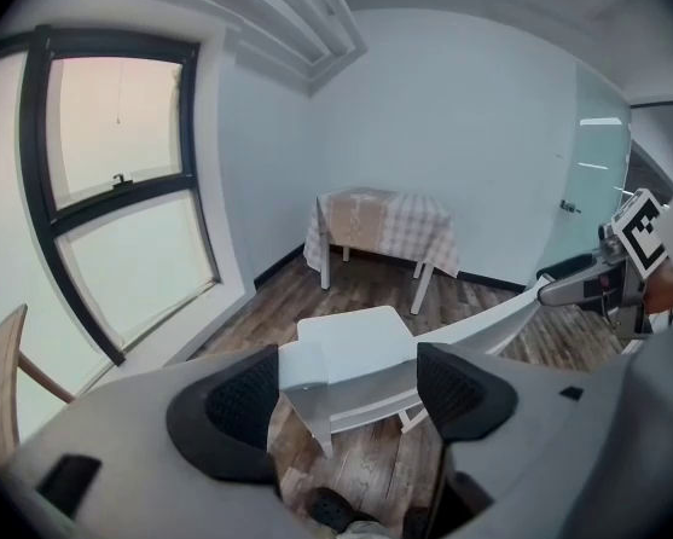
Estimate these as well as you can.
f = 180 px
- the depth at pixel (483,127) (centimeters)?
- The depth is 93.0 cm.
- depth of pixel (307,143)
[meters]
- Somewhere near 1.540 m.
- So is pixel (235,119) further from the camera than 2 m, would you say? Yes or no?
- no
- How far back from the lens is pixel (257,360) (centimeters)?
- The depth is 6.9 cm.
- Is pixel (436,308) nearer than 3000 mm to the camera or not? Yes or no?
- yes
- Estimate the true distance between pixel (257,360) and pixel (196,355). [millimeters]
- Somewhere around 1256 mm.
